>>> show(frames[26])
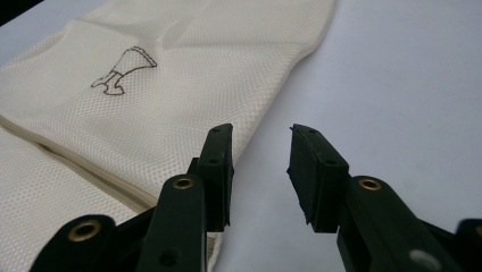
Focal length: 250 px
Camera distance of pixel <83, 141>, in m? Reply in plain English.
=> Pixel <83, 141> lies at roughly 0.233 metres from the camera.
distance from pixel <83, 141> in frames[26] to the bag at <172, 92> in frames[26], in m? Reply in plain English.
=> The 3D distance between pixel <83, 141> in frames[26] and the bag at <172, 92> in frames[26] comes to 0.098 metres.
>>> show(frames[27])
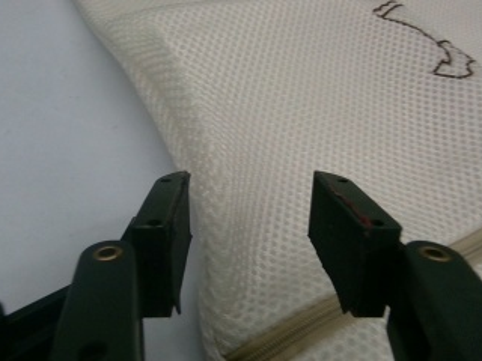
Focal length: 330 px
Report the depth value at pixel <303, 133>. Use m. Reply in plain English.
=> Pixel <303, 133> appears at a camera distance of 0.183 metres.
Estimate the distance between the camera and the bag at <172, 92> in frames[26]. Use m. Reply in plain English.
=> The depth of the bag at <172, 92> in frames[26] is 0.268 metres.
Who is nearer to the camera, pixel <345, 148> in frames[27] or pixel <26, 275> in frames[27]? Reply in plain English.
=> Between pixel <345, 148> in frames[27] and pixel <26, 275> in frames[27], the lens is nearest to pixel <26, 275> in frames[27].
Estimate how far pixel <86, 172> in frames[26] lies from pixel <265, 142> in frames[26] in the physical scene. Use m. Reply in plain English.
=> Measured point to point, pixel <265, 142> in frames[26] and pixel <86, 172> in frames[26] are 0.163 metres apart.
